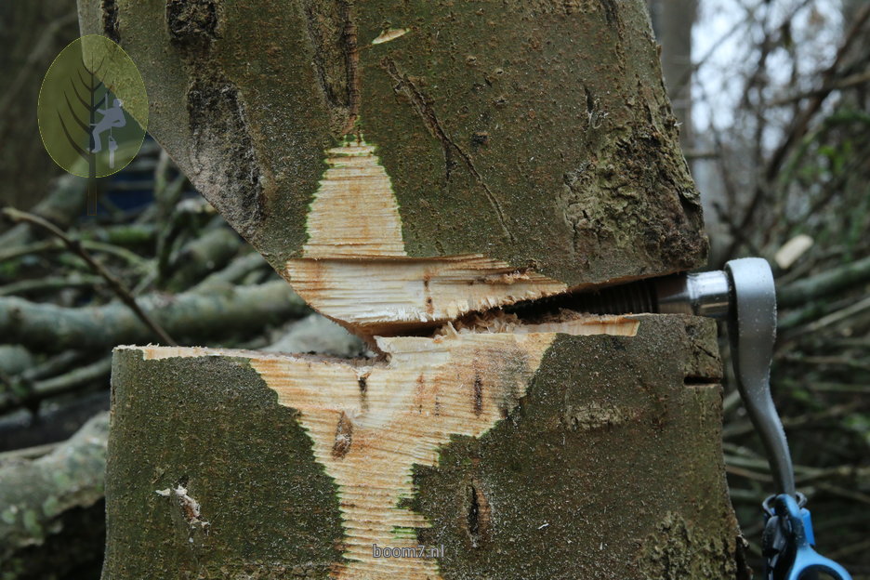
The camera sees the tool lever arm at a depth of 76.6cm.
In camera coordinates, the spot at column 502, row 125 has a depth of 65.8cm.
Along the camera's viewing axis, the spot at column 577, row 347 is 66.2cm out.
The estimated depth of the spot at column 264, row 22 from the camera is 65.3cm.
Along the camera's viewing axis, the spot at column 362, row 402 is 65.4cm out.
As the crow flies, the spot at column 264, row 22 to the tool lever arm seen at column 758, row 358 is 42.0cm.
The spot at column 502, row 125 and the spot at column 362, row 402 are 19.4cm apart.
